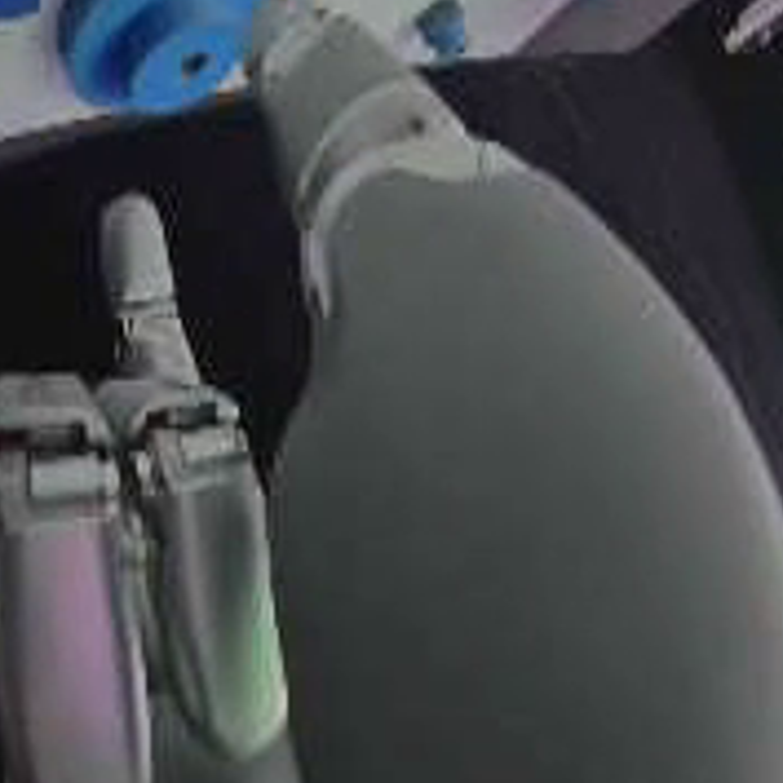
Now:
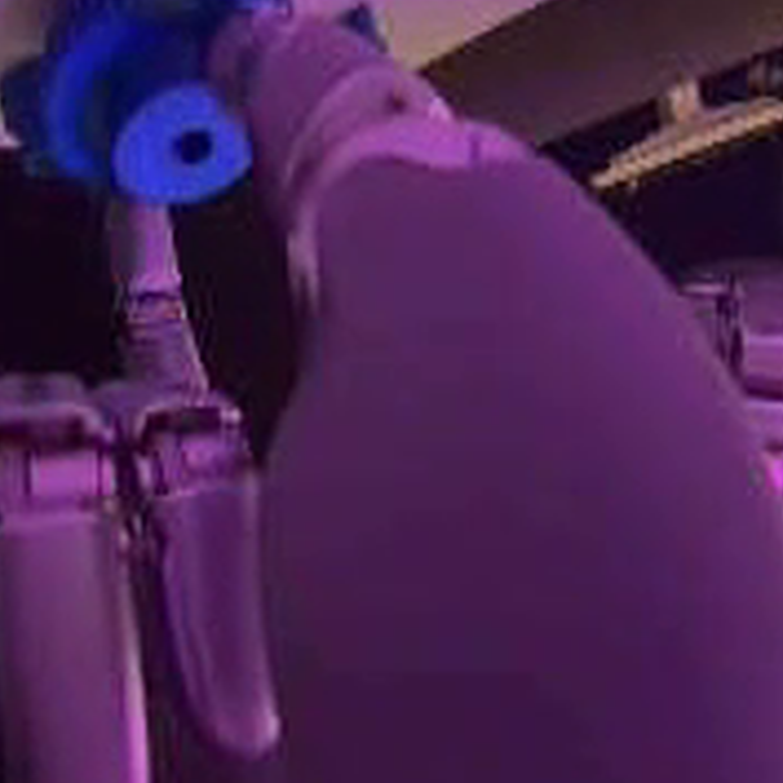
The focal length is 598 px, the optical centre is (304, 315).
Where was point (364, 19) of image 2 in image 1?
out of view
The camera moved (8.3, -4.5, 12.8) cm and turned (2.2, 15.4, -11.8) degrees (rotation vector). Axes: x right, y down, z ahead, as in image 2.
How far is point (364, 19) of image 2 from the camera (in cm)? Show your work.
Match in image 1: out of view, so can't triangulate
Depth ≈ 17.8 cm
